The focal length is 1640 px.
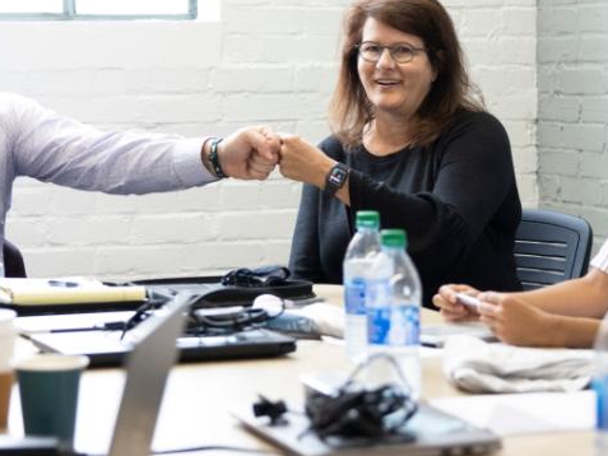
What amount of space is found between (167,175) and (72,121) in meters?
0.26

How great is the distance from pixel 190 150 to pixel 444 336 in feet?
4.28

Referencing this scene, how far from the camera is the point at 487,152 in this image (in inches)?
141

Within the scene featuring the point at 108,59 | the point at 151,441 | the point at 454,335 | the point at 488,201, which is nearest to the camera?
the point at 151,441

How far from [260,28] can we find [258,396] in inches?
116

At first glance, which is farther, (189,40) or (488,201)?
(189,40)

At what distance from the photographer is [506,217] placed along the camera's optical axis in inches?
143

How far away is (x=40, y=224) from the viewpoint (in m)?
4.79

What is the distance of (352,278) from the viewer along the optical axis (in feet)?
8.34

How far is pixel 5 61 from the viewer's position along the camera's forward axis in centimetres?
470

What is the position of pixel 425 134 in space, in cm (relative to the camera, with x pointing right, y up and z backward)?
(27, 21, -368)

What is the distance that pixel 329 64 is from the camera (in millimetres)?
5019

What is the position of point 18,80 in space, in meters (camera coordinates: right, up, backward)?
(-0.82, 0.42, -4.72)

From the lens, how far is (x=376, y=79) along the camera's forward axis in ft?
12.1

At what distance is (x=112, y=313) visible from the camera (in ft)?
9.98

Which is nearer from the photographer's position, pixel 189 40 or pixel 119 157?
pixel 119 157

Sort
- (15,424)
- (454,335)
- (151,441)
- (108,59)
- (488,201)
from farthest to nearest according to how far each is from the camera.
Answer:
1. (108,59)
2. (488,201)
3. (454,335)
4. (15,424)
5. (151,441)

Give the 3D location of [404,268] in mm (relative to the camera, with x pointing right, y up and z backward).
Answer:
(144, -57, -2335)

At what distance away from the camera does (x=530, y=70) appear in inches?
208

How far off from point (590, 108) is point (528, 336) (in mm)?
2549

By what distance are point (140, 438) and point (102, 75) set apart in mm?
3356
